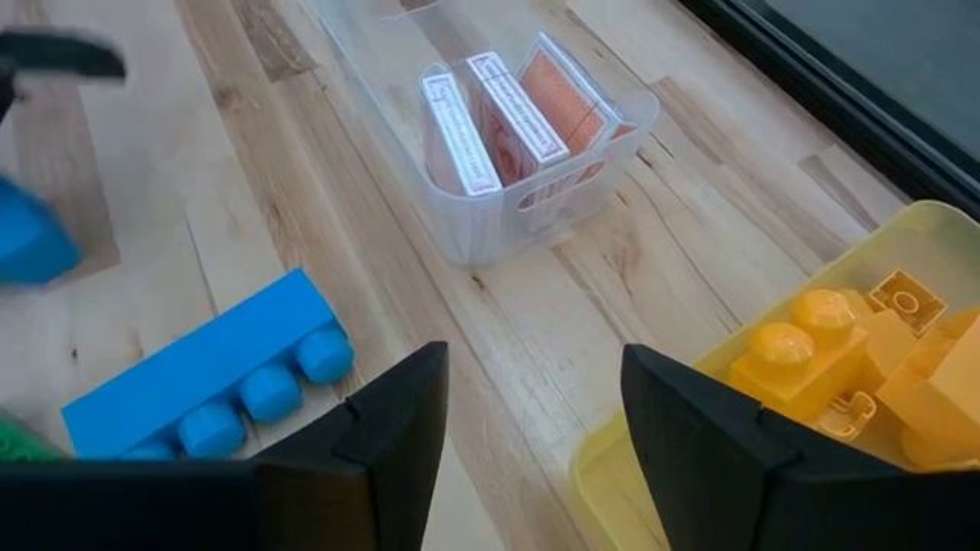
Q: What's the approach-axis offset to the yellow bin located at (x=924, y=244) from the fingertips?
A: Close to 173 millimetres.
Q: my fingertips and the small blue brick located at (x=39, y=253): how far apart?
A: Estimated at 329 millimetres.
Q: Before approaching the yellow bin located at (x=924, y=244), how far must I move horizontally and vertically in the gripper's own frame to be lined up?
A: Go 233 millimetres right and 23 millimetres down.
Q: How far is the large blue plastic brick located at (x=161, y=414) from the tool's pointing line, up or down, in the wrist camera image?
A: You need 88 millimetres down.
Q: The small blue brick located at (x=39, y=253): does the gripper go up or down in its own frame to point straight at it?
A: You'd move down.
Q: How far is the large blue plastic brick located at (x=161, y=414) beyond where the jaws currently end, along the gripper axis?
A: About 103 millimetres.
